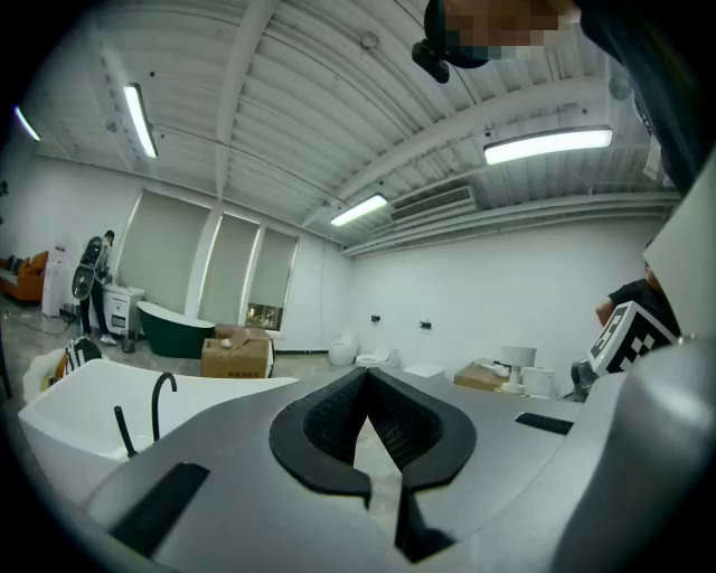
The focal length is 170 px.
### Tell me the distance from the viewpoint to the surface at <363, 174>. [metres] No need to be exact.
~1.8 metres

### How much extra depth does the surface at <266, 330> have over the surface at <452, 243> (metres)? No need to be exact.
~0.5 metres

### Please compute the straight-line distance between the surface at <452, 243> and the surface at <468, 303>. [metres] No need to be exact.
~1.0 metres

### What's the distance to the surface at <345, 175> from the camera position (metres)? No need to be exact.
~2.0 metres

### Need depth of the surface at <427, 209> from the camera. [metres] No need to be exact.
~2.1 metres

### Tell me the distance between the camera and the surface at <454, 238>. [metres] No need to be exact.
~2.4 metres

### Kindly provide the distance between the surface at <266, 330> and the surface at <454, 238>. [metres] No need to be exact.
~3.8 metres

